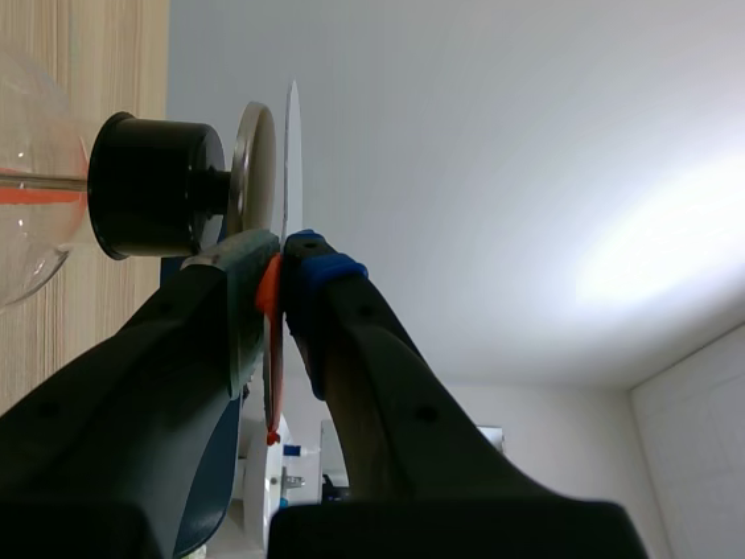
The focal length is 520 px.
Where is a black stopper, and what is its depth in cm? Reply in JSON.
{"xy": [156, 176], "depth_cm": 12.5}
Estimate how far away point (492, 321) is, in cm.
211.6
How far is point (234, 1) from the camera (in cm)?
92.4
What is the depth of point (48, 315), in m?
0.321
